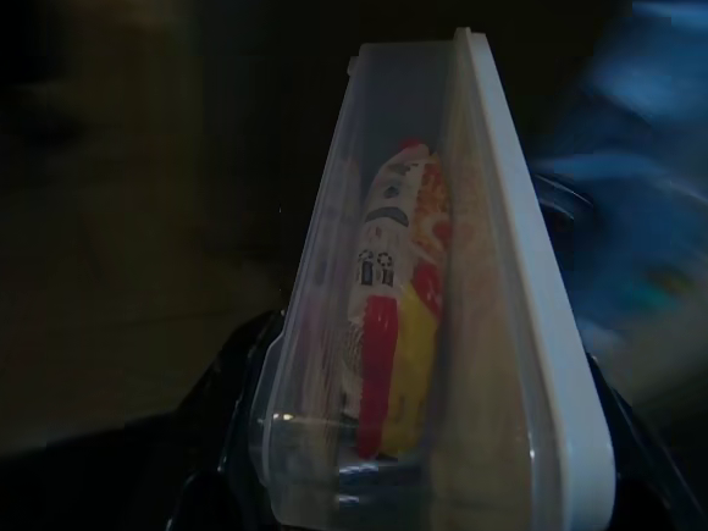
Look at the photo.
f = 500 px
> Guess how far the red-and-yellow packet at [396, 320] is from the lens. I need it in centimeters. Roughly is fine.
9 cm
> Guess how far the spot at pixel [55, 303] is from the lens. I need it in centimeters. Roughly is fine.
96 cm
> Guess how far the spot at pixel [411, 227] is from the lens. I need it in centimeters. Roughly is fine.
12 cm
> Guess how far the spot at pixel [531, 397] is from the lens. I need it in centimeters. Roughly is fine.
7 cm
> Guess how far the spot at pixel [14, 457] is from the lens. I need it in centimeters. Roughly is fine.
81 cm
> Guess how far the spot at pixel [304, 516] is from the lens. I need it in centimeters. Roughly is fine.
7 cm
